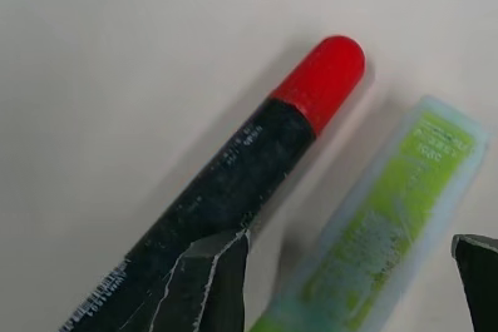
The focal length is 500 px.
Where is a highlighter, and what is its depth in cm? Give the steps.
Location: (359, 269)
Edges: (307, 255), (392, 307)
Size in pixels = √((392 − 307)² + (307 − 255)²) = 100 px
True size ≈ 2.5 cm
Depth = focal length × true size / size in pixels = 500 × 2.5 / 100 = 12.5 cm
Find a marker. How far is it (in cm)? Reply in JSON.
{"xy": [210, 218], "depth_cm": 12.3}
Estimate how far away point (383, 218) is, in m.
0.132
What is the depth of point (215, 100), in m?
0.150
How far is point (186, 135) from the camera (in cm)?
14.5
